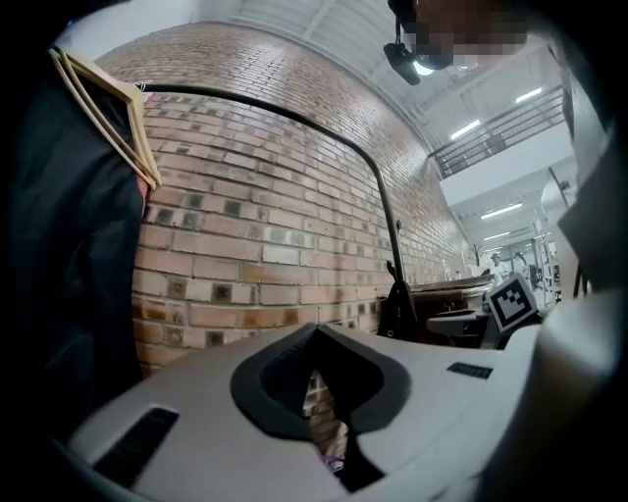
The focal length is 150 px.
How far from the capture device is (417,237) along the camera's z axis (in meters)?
1.03

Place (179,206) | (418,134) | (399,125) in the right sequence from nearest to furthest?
(179,206) < (399,125) < (418,134)

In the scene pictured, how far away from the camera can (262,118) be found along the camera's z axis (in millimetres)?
523

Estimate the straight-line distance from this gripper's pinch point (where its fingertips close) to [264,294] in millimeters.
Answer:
330

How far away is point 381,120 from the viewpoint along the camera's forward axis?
1.48 meters

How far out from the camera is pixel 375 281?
647mm

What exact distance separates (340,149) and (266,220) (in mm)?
652

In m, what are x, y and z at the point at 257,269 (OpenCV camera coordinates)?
(-0.162, 0.053, 0.401)

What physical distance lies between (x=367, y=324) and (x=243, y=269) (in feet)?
1.73

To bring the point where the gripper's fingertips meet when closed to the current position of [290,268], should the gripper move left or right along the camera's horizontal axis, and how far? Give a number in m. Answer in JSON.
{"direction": "left", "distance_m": 0.083}

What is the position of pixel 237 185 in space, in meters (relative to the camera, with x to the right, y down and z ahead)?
(-0.245, -0.206, 0.418)

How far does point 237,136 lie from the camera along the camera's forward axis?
1.464 feet

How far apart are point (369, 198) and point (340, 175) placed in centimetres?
21.6

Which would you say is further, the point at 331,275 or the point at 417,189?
the point at 417,189

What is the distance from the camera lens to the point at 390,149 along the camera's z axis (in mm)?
1236

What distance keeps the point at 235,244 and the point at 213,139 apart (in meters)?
0.41

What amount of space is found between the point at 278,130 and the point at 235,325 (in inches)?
30.15

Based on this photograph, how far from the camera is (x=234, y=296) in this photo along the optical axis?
0.35 meters

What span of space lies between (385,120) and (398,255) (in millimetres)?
2410

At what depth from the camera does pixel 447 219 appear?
214.6 cm

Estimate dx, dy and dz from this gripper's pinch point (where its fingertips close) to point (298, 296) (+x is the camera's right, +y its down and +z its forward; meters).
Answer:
(-0.059, 0.090, 0.337)

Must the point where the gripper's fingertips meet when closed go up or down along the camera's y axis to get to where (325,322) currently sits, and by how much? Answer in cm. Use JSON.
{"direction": "down", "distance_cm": 19.0}

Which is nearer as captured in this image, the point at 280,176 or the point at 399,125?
the point at 280,176

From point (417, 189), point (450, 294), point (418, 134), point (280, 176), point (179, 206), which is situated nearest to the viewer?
point (179, 206)

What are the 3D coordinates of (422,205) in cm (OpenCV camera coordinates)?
(112.1, -47.2, 132.1)

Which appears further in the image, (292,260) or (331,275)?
(331,275)

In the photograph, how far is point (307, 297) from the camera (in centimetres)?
46.0
